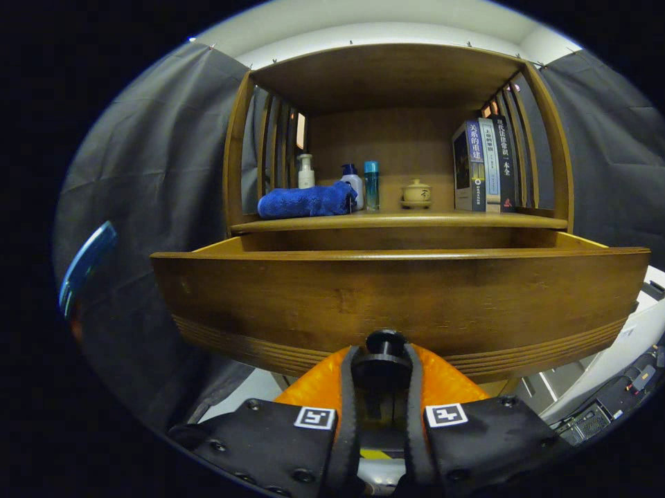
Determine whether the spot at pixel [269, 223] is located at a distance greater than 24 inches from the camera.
No
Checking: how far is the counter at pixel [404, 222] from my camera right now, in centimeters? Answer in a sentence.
The camera is separated from the counter at pixel [404, 222] by 28.9 centimeters.
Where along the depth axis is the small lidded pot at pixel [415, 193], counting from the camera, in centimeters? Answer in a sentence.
Along the camera's viewing axis, the small lidded pot at pixel [415, 193] is 53.3 centimeters out.
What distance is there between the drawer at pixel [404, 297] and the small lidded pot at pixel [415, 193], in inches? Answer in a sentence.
Between the drawer at pixel [404, 297] and the small lidded pot at pixel [415, 193], the distance is 19.0 inches.
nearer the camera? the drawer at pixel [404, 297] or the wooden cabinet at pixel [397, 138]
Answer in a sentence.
Of the drawer at pixel [404, 297] and the wooden cabinet at pixel [397, 138], the camera is closer to the drawer.
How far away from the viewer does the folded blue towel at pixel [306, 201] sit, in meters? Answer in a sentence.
Measured from the camera, the folded blue towel at pixel [306, 201] is 0.400 meters away.
